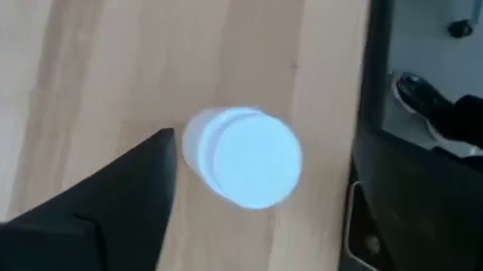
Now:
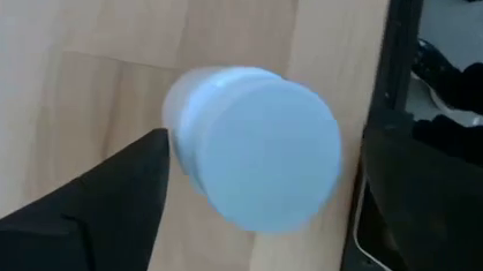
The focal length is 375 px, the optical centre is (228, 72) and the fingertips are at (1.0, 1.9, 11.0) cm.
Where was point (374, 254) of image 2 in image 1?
[363, 258]
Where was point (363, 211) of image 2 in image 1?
[352, 222]
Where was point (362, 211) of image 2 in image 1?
[351, 225]
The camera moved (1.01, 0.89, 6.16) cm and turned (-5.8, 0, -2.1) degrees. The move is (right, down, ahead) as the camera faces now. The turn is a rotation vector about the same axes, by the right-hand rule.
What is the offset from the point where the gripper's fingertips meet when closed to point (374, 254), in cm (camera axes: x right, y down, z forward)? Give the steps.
In image 1: (363, 258)
Lens distortion: small
Without the rotation = (363, 258) rotated by (5.8, 0, 2.1) degrees = (351, 217)
Parallax in y = 217 - 254 = -37 px
Pixels from centre = 217 - 72 = 145 px
Depth = (focal length * move down - pixels from centre * move ahead) / parallax = (375 * 0.89 - 145 * 6.16) / (-37) = (333.75 - 893.2) / (-37) = -559.45 / (-37) = 15.1 cm
Right of the camera = (x - centre x) * depth / focal length = (374 - 228) * 15.1 / 375 = 5.9 cm
Down from the camera = (y - centre y) * depth / focal length = (254 - 72) * 15.1 / 375 = 7.3 cm
From the fingertips = (right, down, depth) - fingertips = (5.9, 7.3, 15.1) - (1.0, 1.9, 11.0) = (4.9, 5.4, 4.1) cm
Would the fingertips close on that exact spot? no
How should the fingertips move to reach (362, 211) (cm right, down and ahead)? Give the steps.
In image 1: (351, 225)
Lens distortion: small
Without the rotation = (351, 225) rotated by (5.8, 0, 2.1) degrees = (342, 187)
Parallax in y = 187 - 211 = -24 px
Pixels from centre = 187 - 72 = 115 px
Depth = (focal length * move down - pixels from centre * move ahead) / parallax = (375 * 0.89 - 115 * 6.16) / (-24) = (333.75 - 708.4) / (-24) = -374.65 / (-24) = 15.6 cm
Right of the camera = (x - centre x) * depth / focal length = (362 - 228) * 15.6 / 375 = 5.6 cm
Down from the camera = (y - centre y) * depth / focal length = (211 - 72) * 15.6 / 375 = 5.8 cm
From the fingertips = (right, down, depth) - fingertips = (5.6, 5.8, 15.6) - (1.0, 1.9, 11.0) = (4.6, 3.9, 4.6) cm
Would the fingertips close on that exact spot? no
